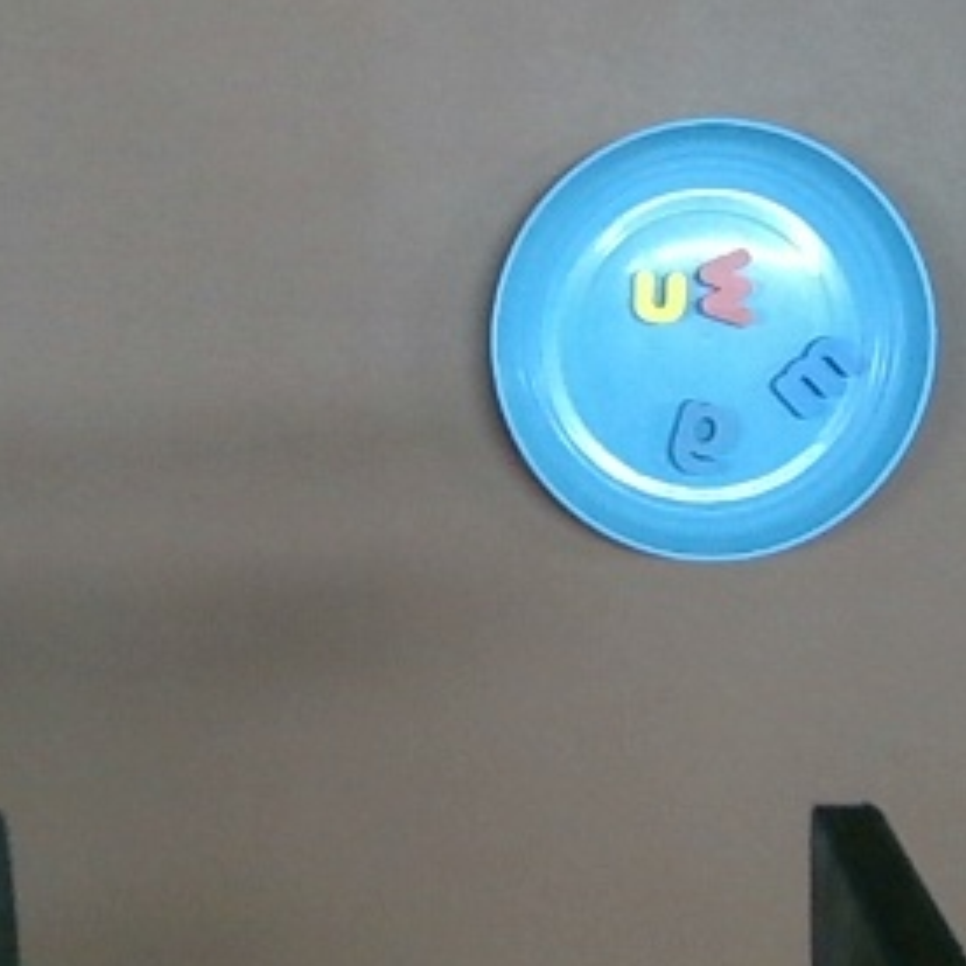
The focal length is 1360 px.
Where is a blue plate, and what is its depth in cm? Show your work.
Location: (712, 327)
Edges: (491, 339), (936, 339)
Size in pixels = 936 - 491 = 445 px
True size ≈ 19.8 cm
Depth = focal length * true size / size in pixels = 1360 * 19.8 / 445 = 60.5 cm
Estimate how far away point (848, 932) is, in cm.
13.1
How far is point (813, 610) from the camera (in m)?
0.631
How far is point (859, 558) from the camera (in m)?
0.629
